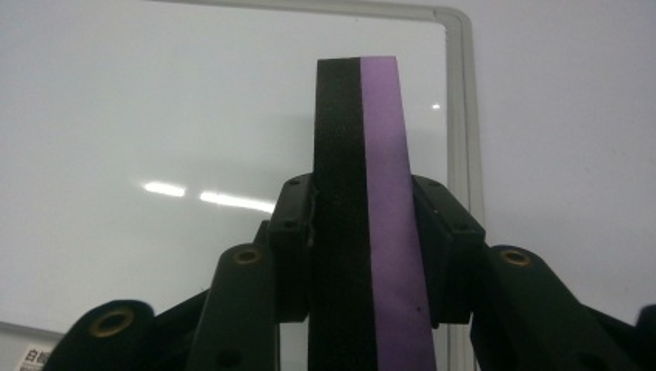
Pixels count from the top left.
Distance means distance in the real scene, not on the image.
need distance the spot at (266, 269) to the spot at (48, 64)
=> 26.4 cm
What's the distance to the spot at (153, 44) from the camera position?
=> 23.8 cm
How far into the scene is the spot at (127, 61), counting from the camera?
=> 23.1 cm
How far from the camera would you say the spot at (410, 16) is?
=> 24.6 cm
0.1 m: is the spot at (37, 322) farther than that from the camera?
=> Yes
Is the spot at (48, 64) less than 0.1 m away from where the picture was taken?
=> No
